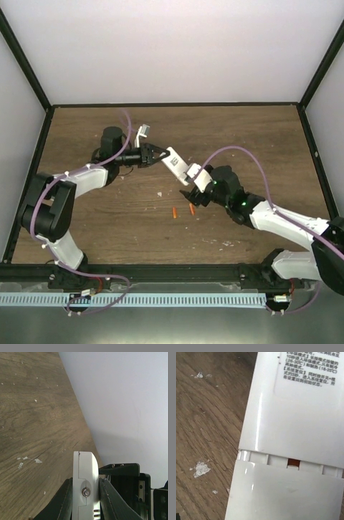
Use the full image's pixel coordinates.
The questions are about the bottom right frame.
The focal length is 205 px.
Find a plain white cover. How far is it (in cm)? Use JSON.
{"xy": [286, 505], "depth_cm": 9.2}
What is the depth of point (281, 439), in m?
0.093
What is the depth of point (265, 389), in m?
0.094
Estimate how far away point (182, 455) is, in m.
0.238
